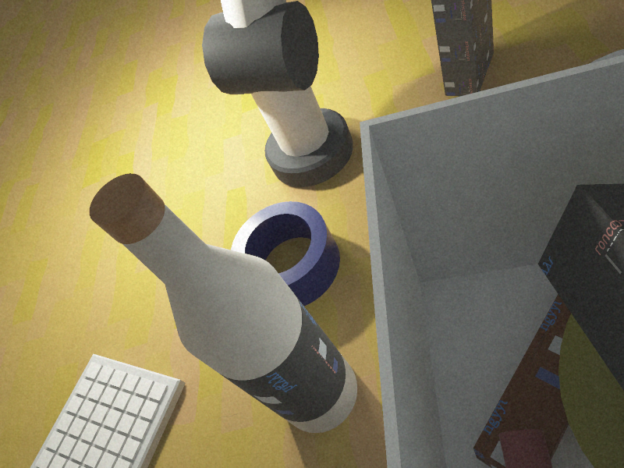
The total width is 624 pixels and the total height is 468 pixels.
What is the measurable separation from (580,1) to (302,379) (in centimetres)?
61.2

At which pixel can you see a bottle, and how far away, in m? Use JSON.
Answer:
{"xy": [232, 310], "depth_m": 0.282}

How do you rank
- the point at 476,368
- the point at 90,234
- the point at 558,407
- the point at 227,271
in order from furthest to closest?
the point at 90,234
the point at 476,368
the point at 558,407
the point at 227,271

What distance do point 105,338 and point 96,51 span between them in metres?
0.717

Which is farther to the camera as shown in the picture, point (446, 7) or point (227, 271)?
point (446, 7)

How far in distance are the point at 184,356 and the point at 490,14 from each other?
533mm

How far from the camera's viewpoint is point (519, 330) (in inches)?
16.89

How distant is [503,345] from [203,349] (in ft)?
0.882

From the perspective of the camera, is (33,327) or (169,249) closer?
(169,249)

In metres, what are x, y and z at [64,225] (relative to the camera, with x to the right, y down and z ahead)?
(-0.373, -0.014, 0.736)

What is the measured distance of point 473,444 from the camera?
391 millimetres

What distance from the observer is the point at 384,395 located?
219 mm

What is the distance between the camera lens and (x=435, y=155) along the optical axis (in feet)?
1.118

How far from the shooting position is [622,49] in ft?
1.808

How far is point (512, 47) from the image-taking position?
2.072 ft

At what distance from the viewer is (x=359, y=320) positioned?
0.488 meters

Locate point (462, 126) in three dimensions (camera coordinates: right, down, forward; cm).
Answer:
(9.9, -7.0, 31.9)

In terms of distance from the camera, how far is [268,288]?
30.1 cm
